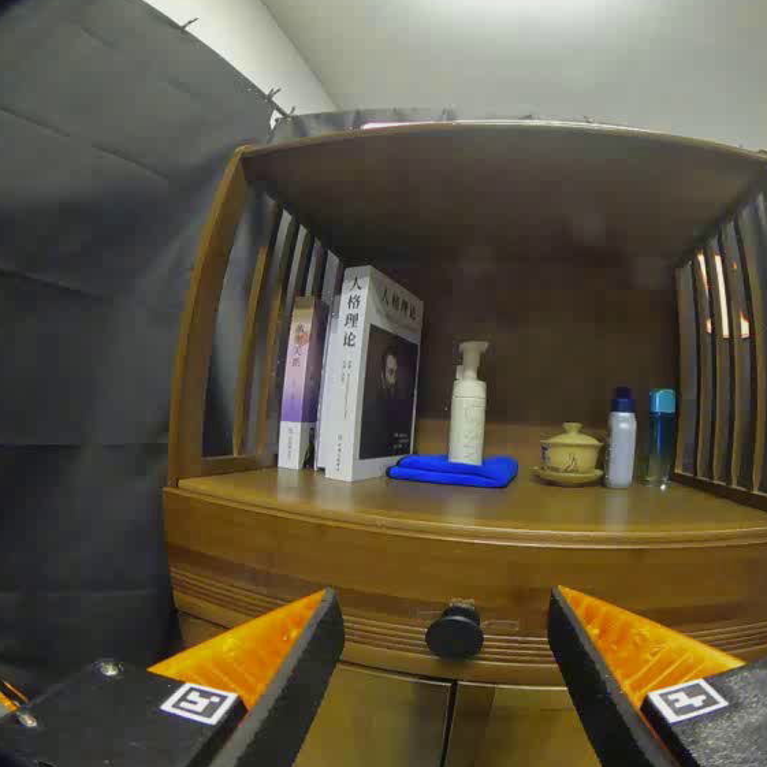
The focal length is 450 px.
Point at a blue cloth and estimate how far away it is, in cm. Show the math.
Position in the image: (427, 468)
Edges: (389, 469), (517, 472)
Size in pixels = √((517 - 389)² + (472 - 469)²) = 128 px
Physical size ≈ 14.9 cm
Distance from the camera = focal length × physical size / size in pixels = 450 × 14.9 / 128 = 52.4 cm
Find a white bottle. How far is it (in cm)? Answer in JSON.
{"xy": [469, 390], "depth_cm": 55.7}
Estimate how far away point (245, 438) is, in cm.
45.6
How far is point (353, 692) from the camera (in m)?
0.276
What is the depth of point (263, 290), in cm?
45.4
